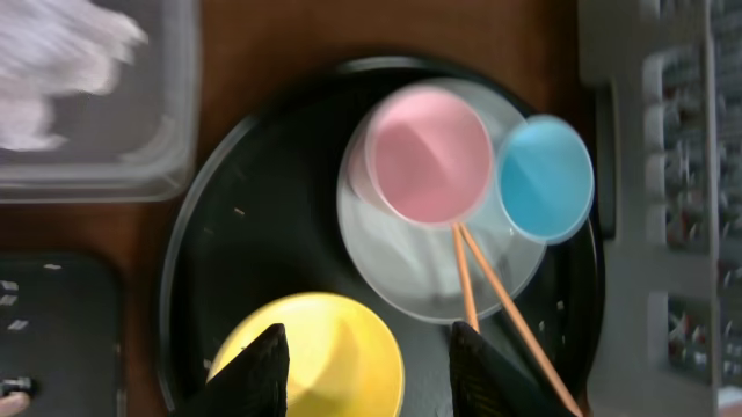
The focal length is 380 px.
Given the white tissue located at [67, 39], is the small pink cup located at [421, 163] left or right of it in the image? right
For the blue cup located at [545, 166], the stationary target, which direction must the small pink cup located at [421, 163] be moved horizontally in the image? right
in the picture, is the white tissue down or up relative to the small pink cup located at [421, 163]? up
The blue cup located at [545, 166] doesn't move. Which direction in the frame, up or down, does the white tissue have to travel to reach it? down
